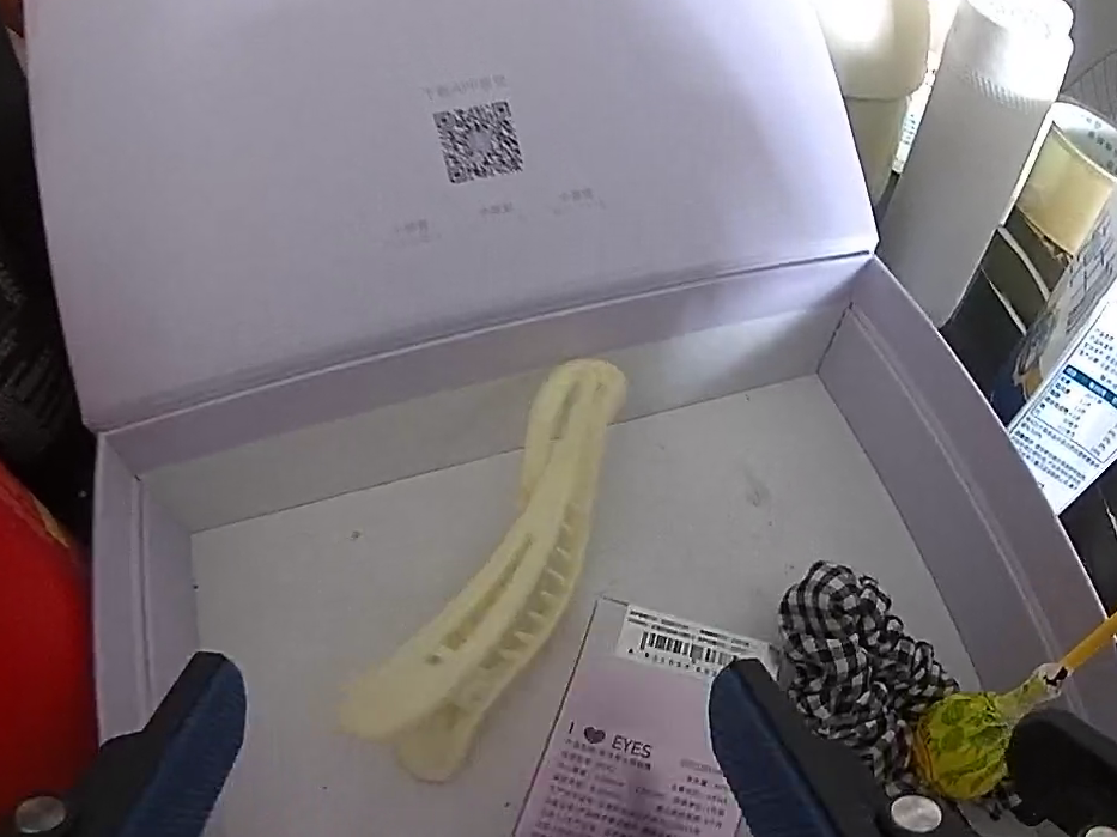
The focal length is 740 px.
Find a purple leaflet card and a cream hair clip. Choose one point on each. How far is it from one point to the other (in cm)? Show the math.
Purple leaflet card: pixel (612, 836), depth ≈ 14.7 cm
Cream hair clip: pixel (498, 578), depth ≈ 17.8 cm
Difference across the image ≈ 6.1 cm
Depth difference = 17.8 - 14.7 = 3.1 cm
Distance = √(difference across the image² + depth difference²) = √(6.1² + 3.1²) = 6.8 cm
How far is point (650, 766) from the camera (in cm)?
15.5
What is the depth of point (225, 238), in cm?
16.3
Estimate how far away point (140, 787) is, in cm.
7.8
